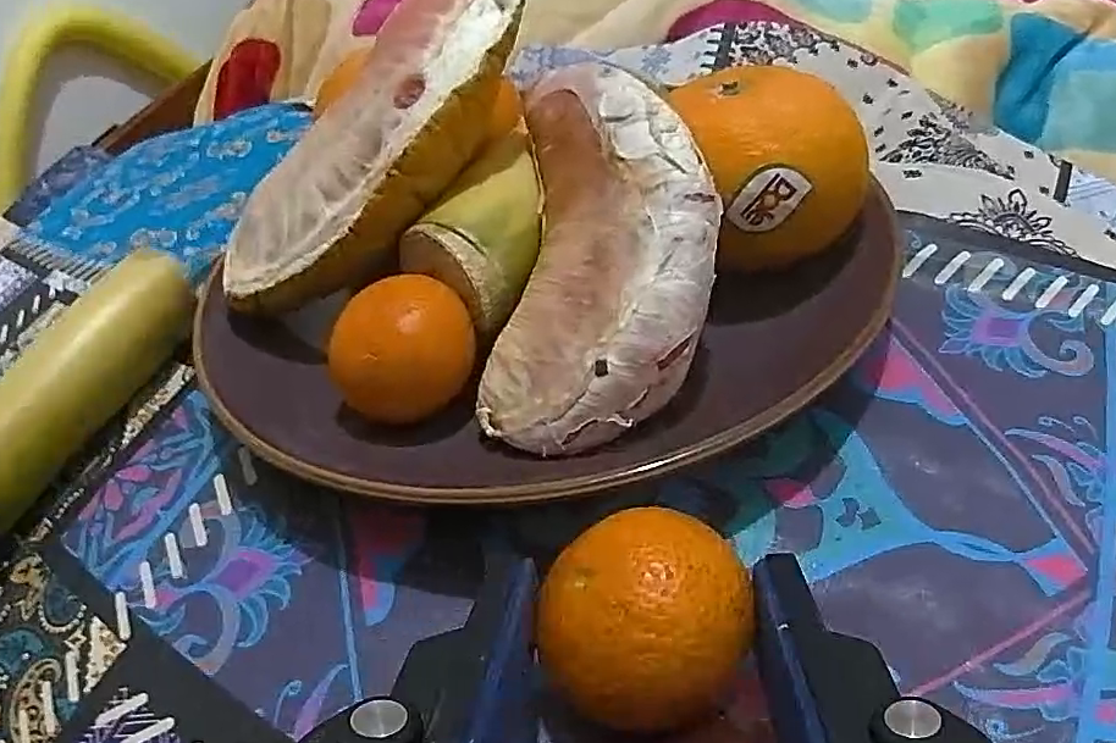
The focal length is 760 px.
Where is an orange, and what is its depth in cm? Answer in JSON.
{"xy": [647, 602], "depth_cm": 10.7}
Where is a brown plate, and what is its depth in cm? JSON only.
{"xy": [783, 332], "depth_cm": 17.6}
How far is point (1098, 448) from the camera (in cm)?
15.5
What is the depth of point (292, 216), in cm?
17.7
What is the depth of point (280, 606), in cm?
14.4
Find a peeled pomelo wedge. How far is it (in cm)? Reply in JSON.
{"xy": [363, 172], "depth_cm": 16.9}
